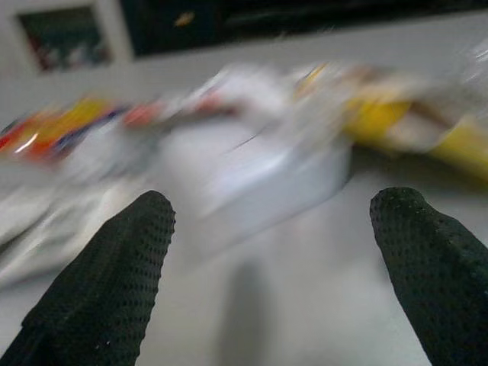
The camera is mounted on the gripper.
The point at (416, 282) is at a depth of 3.0 inches.
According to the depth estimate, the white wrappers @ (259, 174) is 6.8 inches from the camera.
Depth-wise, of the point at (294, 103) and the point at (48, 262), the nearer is the point at (48, 262).
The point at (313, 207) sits 7.3 inches from the camera.
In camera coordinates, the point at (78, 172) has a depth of 9.4 inches.
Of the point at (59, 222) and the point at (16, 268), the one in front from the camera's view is the point at (16, 268).
